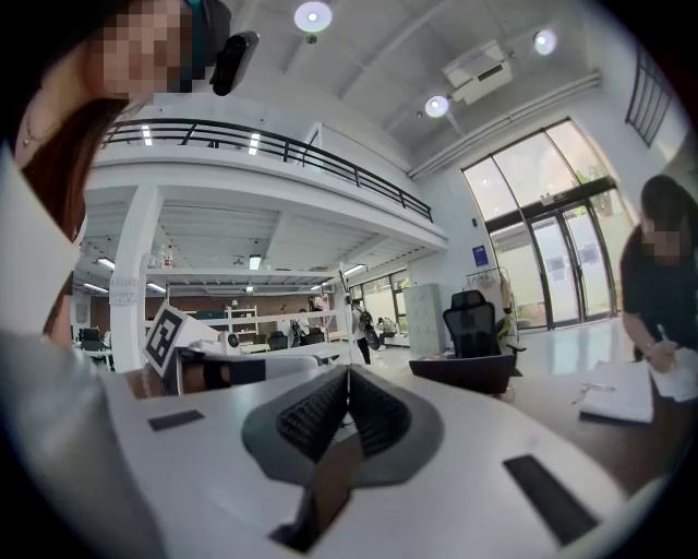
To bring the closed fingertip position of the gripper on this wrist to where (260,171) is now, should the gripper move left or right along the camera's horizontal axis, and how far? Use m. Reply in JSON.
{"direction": "left", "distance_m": 0.944}

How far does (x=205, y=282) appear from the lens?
1422 millimetres

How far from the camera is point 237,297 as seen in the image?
5.007 metres

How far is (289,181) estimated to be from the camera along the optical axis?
1602 millimetres

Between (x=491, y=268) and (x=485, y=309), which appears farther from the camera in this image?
(x=491, y=268)

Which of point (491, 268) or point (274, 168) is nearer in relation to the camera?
point (274, 168)

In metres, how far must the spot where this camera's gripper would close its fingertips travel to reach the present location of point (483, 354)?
1.712

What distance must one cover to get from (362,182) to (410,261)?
2715 millimetres

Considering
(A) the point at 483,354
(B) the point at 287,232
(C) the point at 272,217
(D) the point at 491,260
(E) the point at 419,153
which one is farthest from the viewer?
(E) the point at 419,153

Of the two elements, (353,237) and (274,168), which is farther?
(353,237)

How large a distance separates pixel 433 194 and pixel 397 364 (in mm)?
4532

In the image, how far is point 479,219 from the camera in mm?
3112

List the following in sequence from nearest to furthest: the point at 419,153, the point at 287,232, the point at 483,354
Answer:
the point at 483,354, the point at 287,232, the point at 419,153

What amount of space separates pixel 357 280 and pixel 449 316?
4.611m

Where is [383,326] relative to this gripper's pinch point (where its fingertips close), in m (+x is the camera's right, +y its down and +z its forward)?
(1.089, 1.488, 5.193)

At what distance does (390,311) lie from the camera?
5.323 m

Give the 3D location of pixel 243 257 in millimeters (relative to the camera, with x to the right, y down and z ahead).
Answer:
(-2037, -448, 2798)

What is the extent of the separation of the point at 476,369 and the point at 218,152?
7.603 feet

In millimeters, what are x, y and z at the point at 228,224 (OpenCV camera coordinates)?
(-1813, -835, 2044)

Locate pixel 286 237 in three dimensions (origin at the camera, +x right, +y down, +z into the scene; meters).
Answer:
(-1.130, -0.757, 2.727)

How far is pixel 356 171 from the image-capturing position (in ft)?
8.262

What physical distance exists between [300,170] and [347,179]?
4.127 ft

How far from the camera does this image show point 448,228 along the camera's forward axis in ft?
12.077

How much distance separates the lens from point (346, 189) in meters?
1.939

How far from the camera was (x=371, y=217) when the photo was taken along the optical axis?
7.270 ft

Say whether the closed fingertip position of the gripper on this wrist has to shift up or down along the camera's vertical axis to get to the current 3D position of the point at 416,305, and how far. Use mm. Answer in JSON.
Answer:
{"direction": "down", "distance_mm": 561}

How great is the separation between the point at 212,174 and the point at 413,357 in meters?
4.895
